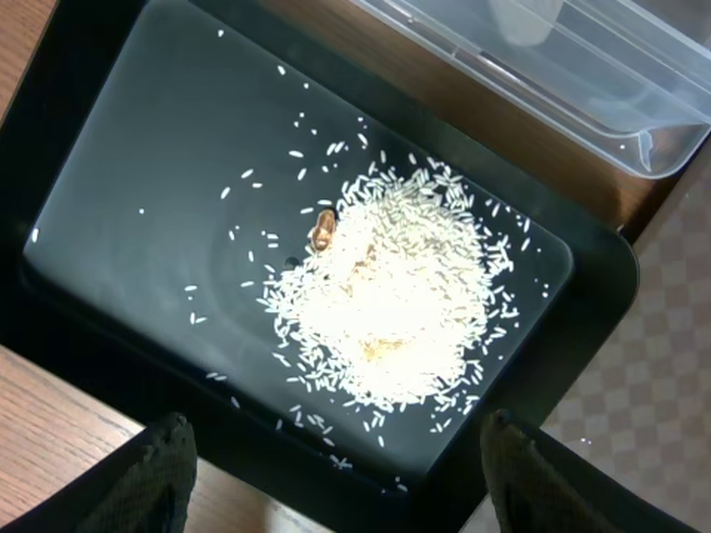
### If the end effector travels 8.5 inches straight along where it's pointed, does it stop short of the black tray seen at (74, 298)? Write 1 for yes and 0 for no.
0

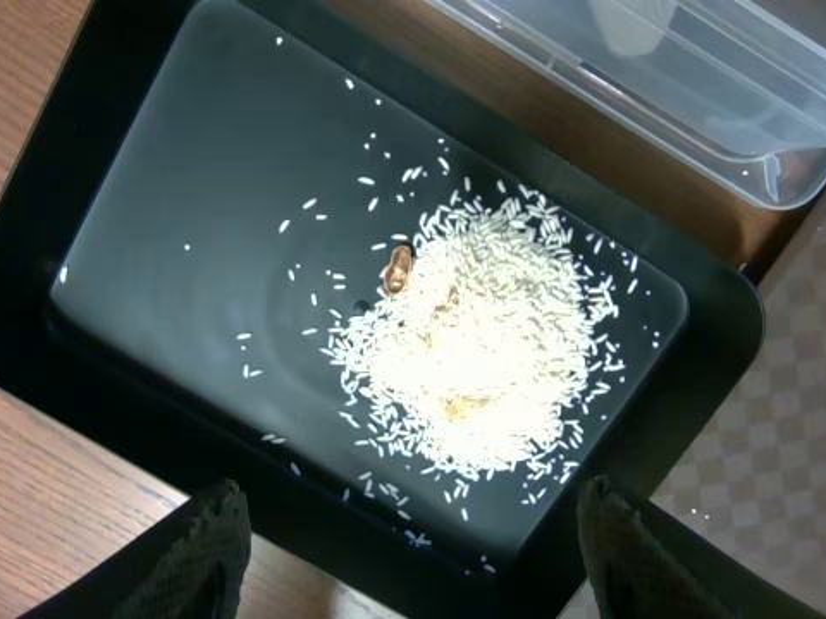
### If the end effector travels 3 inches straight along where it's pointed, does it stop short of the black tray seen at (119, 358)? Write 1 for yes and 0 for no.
1

